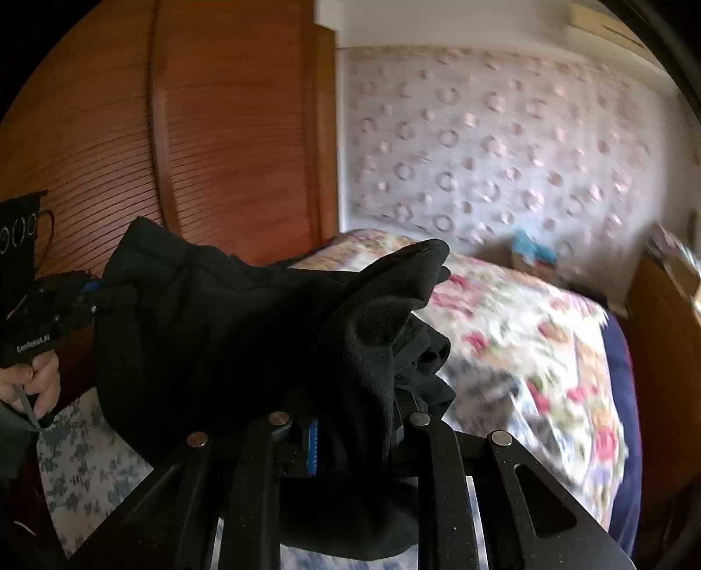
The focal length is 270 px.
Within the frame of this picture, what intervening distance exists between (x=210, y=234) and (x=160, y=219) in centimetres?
18.9

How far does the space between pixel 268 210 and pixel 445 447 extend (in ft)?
3.571

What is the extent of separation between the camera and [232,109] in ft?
2.254

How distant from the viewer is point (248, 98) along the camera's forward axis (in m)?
0.707

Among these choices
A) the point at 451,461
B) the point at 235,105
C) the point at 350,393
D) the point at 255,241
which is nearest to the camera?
the point at 451,461

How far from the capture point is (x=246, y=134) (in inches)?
30.74

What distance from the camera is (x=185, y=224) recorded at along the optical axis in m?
0.728

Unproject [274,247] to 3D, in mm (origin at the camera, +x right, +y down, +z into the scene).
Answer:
(-339, -217, 1105)

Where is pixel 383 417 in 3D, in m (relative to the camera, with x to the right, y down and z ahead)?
(0.008, 0.036, 0.080)

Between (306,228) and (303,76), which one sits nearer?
(303,76)

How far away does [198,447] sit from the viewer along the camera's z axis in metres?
0.065

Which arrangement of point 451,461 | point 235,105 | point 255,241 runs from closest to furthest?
point 451,461
point 235,105
point 255,241

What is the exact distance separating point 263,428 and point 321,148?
129.0cm

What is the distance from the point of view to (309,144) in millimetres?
1059

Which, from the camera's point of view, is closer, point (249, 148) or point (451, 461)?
point (451, 461)

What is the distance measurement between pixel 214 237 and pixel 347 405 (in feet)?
3.038

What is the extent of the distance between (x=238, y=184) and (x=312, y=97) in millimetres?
530

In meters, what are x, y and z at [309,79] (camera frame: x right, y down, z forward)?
(-0.196, -0.937, 0.885)

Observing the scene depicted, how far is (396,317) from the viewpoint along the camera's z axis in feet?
0.321

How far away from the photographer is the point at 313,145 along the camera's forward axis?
3.529 feet

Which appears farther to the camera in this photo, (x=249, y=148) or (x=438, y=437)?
(x=249, y=148)

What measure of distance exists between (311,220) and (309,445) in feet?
4.146

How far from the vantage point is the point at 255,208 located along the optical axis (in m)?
0.954
